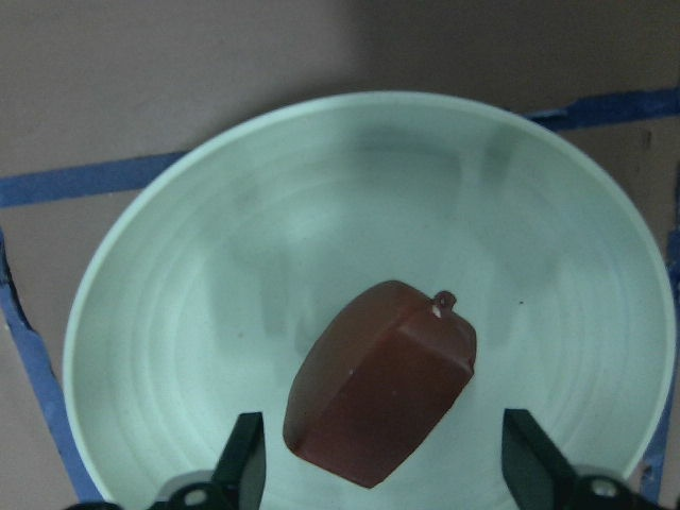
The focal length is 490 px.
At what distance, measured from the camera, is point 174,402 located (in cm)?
17.8

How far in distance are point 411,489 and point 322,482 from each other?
0.037 meters

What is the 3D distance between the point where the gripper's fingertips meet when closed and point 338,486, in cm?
5.6

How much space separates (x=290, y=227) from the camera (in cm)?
16.3

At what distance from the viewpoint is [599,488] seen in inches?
4.17

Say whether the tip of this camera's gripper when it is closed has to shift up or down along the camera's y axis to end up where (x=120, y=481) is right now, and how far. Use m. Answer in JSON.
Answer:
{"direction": "down", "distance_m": 0.020}

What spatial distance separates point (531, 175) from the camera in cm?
15.2

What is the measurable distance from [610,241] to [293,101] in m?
0.111

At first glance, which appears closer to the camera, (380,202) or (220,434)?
(380,202)

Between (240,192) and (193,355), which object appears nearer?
(240,192)

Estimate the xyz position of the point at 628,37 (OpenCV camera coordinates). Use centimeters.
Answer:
(8.9, -6.8, 15.3)

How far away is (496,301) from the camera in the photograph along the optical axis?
0.177 meters

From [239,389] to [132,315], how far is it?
0.049 meters

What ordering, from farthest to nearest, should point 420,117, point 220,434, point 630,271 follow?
1. point 220,434
2. point 630,271
3. point 420,117

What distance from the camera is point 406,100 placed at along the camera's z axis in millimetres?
135

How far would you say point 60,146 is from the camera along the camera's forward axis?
0.503ft

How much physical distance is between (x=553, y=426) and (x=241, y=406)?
121 millimetres

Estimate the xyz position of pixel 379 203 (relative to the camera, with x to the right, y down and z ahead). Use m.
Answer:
(0.012, -0.018, 0.162)

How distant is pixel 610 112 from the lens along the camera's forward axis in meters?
0.161

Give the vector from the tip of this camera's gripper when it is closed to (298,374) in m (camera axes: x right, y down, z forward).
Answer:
(-0.028, -0.017, 0.008)

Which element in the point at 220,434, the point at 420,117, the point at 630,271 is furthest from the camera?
the point at 220,434

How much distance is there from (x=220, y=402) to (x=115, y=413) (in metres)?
0.036

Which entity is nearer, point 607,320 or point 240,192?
point 240,192

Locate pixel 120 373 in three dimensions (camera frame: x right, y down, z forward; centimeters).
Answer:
(-7.3, 3.8, 16.2)

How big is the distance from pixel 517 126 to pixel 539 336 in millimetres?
83

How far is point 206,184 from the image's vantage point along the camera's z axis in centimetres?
14.4

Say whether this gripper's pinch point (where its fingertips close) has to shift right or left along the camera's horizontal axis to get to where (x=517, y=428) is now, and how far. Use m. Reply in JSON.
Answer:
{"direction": "right", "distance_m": 0.037}
